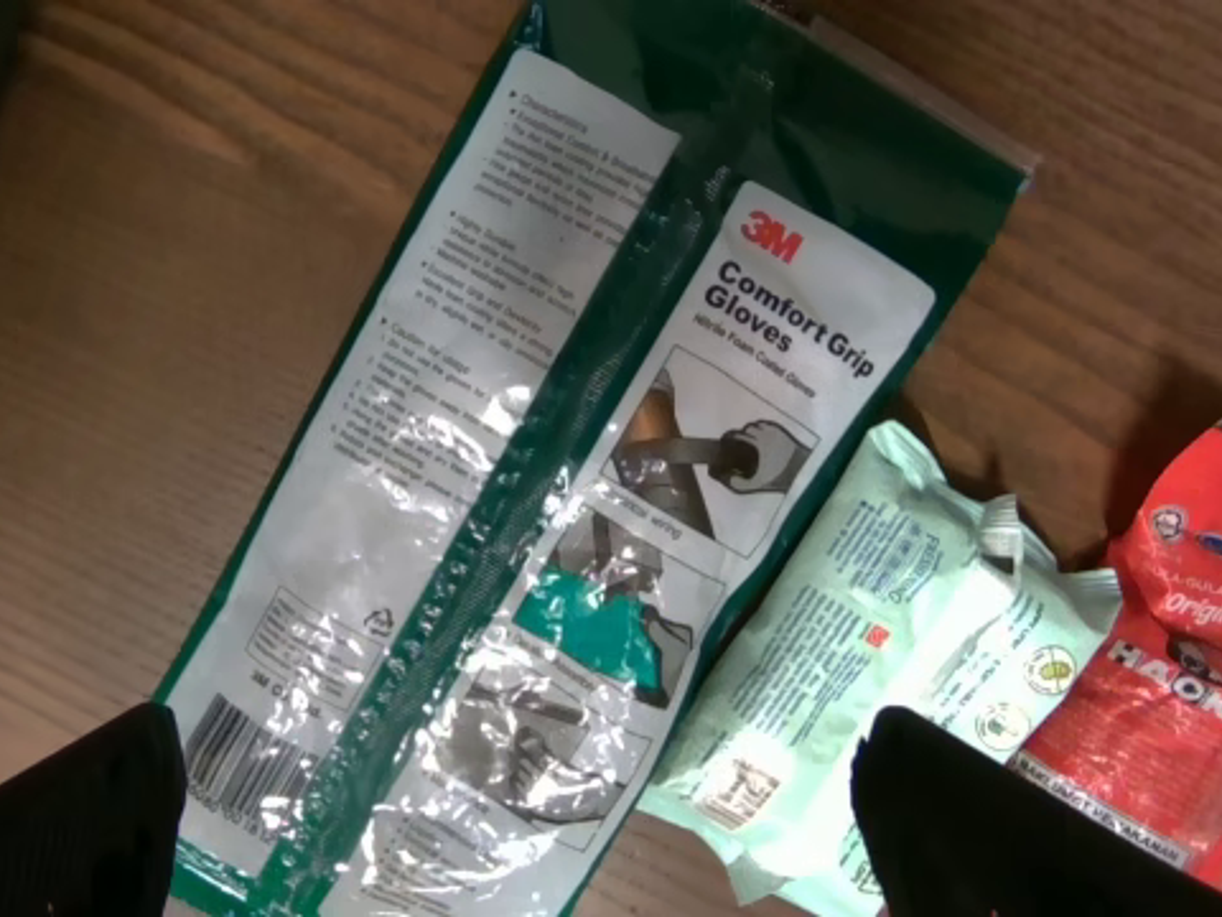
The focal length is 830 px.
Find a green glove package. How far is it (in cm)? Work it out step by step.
Pixel: (701, 227)
Opposite edges: (337, 361), (737, 615)
Apparent size = sqrt((737 - 337)**2 + (615 - 361)**2) = 474 px
Real size ~ 12.8 cm
Depth = focal length * real size / apparent size = 830 * 12.8 / 474 = 22.4 cm
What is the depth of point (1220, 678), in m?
0.20
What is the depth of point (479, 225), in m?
0.22
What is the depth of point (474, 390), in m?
0.22
